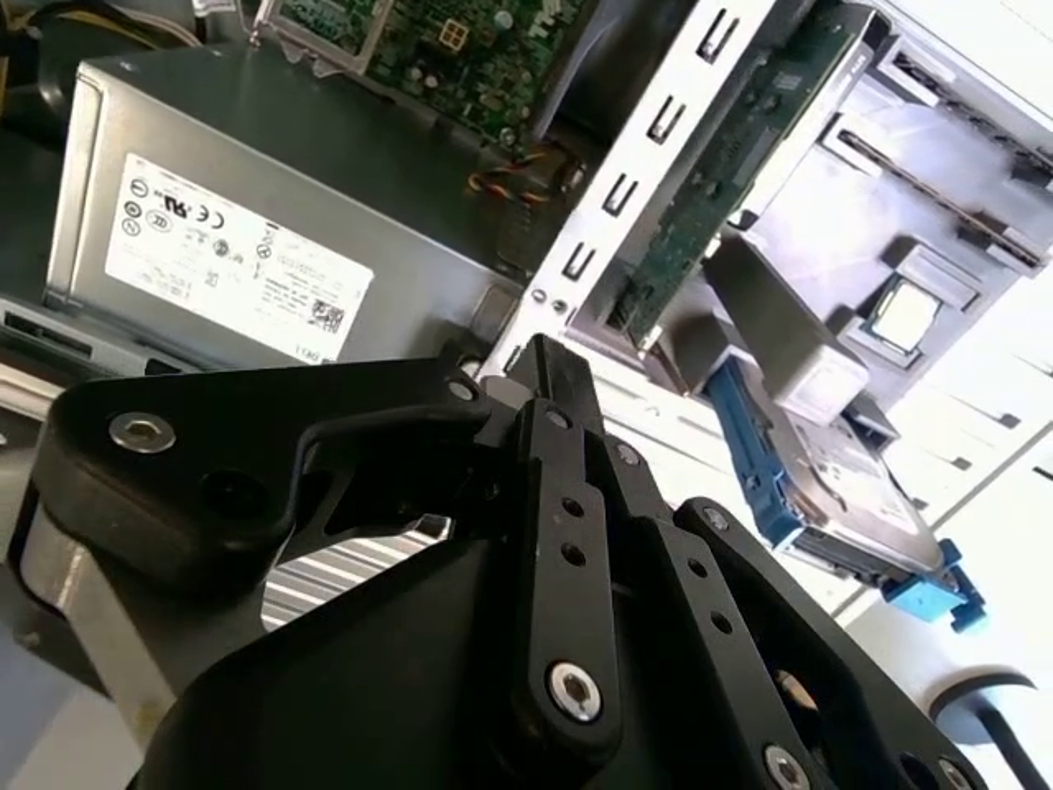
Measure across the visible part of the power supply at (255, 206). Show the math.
Real span ≈ 13.8 cm
Edges: (60, 206), (482, 206)
Span in pixels = 482 − 60 = 422 px
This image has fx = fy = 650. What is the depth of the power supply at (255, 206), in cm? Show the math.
Distance from the camera = focal length × real span / span in pixels = 650 × 13.8 / 422 = 21.3 cm
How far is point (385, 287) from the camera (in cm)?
21.0
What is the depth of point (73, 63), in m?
0.313
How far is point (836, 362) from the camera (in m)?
0.235
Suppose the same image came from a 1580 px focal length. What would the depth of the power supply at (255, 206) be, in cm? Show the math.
Distance from the camera = focal length × real span / span in pixels = 1580 × 13.8 / 422 = 51.7 cm
